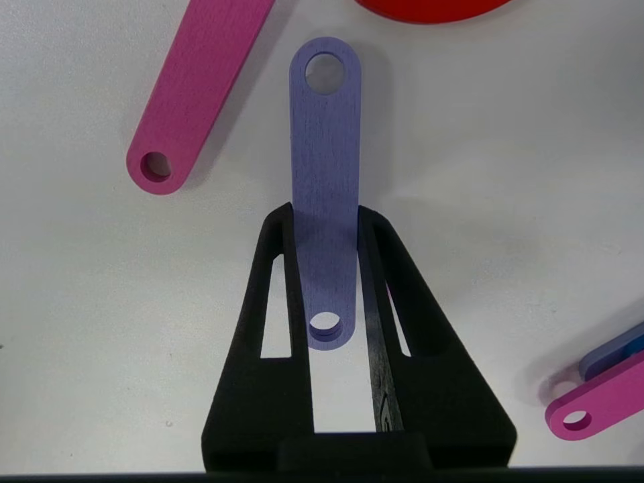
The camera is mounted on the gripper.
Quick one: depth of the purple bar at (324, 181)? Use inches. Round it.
about 4 inches
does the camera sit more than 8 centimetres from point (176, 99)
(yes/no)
yes
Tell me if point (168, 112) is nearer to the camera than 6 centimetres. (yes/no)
no
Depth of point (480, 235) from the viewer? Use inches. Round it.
about 6 inches
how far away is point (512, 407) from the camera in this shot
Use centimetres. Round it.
about 17 centimetres
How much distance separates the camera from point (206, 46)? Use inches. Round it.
about 4 inches
